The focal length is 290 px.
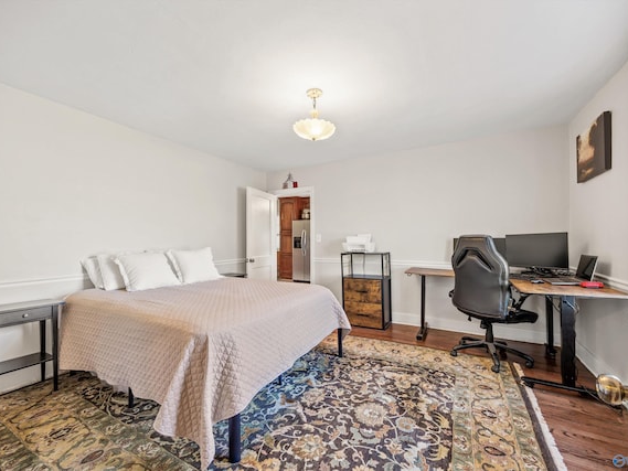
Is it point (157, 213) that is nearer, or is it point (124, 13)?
point (124, 13)

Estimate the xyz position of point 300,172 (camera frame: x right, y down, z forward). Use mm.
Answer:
(-232, -1057, 4877)

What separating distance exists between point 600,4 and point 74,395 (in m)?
4.14

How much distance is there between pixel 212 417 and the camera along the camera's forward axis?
1456 mm

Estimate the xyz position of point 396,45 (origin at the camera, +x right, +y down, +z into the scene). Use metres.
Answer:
(0.52, -1.19, 1.85)

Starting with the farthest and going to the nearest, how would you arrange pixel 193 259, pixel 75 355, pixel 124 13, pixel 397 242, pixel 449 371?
pixel 397 242, pixel 193 259, pixel 449 371, pixel 75 355, pixel 124 13

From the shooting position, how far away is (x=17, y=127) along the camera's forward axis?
2278 millimetres

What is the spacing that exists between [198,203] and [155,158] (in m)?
0.77

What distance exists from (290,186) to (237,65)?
2.97 m

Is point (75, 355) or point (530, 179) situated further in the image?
point (530, 179)

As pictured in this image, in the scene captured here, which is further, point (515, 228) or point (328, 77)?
point (515, 228)

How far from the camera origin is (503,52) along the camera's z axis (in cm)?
194

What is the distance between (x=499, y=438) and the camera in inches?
67.0

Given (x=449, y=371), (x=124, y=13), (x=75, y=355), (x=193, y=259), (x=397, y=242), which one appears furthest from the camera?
(x=397, y=242)

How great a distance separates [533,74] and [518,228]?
1.81m

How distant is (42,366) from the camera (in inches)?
93.2

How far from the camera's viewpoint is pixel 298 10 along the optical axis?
1551 millimetres

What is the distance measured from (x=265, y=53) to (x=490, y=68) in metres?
1.59

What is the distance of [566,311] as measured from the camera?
7.25 feet

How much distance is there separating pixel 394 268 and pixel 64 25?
3967mm

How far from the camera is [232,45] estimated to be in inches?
71.3

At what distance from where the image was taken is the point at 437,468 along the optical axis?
4.87 ft

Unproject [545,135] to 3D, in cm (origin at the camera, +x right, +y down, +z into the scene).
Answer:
(255, -111, 330)
